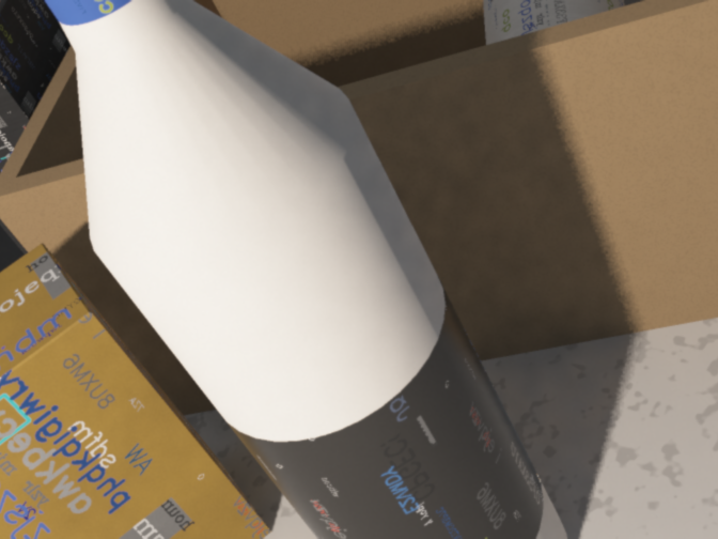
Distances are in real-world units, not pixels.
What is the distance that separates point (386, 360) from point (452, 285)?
189 mm

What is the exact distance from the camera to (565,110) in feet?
1.449

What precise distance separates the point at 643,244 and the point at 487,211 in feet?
0.237

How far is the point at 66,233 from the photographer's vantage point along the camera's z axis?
0.526 m

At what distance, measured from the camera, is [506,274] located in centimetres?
51.0

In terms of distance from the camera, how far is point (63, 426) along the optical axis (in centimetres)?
44.7

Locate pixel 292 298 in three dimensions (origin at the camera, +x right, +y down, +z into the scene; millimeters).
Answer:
(-19, 8, 308)

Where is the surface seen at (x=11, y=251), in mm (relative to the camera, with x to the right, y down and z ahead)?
(-699, -35, 2218)

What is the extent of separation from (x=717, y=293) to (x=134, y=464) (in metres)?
0.275

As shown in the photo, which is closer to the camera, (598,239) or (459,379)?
(459,379)

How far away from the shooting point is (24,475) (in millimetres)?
448

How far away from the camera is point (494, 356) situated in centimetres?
55.2

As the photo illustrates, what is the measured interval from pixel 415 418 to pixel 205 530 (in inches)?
7.68

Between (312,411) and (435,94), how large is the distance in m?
0.164

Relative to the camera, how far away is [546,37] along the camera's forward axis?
0.425m

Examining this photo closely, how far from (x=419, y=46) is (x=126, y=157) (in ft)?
1.639

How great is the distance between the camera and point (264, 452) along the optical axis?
1.186 feet

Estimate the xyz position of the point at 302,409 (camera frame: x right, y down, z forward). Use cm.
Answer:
(-1.7, 4.3, 33.5)

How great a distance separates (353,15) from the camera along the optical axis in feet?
2.475
